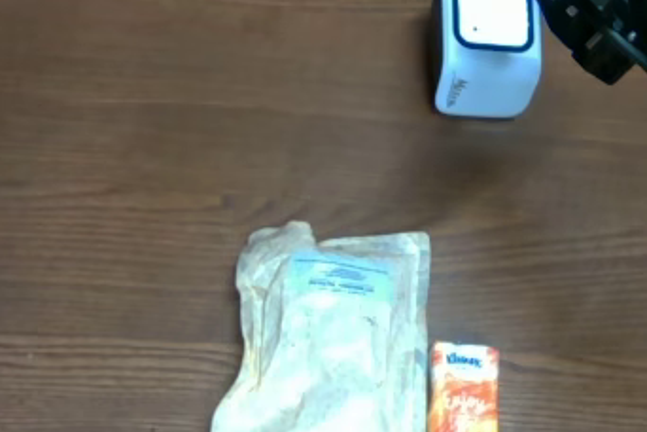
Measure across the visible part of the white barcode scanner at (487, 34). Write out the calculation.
Real size ≈ 9.3 cm
Opposite edges: (431, 32), (539, 36)
Size in the image = √((539 - 431)² + (36 - 32)²) = 108 px
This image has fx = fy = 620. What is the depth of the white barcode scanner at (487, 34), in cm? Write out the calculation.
Distance from the camera = focal length × real size / size in the image = 620 × 9.3 / 108 = 53.4 cm
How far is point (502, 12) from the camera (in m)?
0.528
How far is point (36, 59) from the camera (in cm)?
50.9
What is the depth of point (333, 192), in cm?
51.4
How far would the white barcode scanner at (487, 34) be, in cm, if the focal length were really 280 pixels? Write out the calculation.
Distance from the camera = focal length × real size / size in the image = 280 × 9.3 / 108 = 24.1 cm
